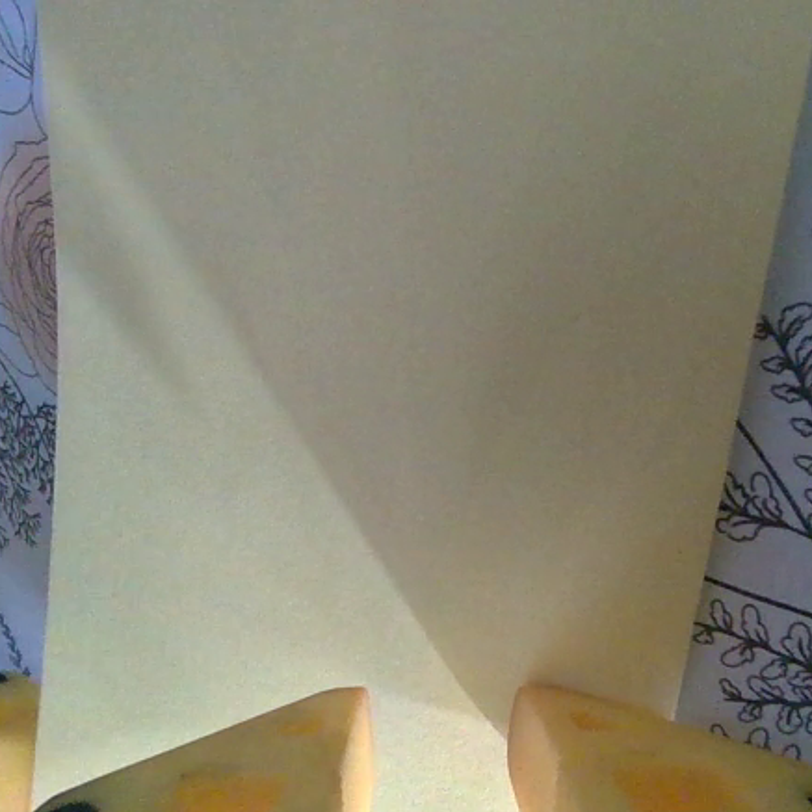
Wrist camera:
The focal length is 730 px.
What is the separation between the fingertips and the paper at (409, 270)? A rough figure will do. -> 2 inches.
